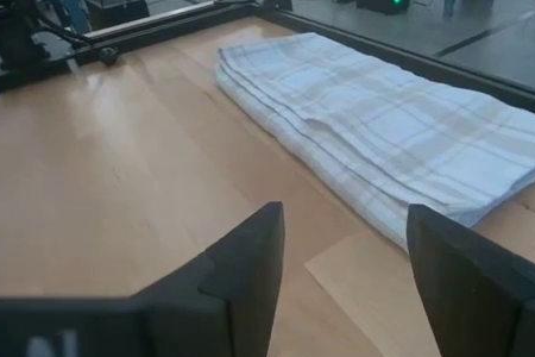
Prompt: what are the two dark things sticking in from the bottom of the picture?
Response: they're the black fingers of the gripper.

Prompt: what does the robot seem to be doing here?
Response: it seems to be folding or handling a cloth on a table.

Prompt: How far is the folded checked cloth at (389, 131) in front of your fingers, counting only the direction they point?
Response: Approx. 20.3 cm

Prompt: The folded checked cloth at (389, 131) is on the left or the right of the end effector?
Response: Right

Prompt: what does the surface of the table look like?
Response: light brown wood grain

